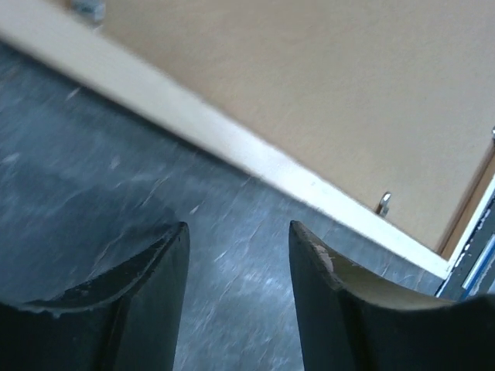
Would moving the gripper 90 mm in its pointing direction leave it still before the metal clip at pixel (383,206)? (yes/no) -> No
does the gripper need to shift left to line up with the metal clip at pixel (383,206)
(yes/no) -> No
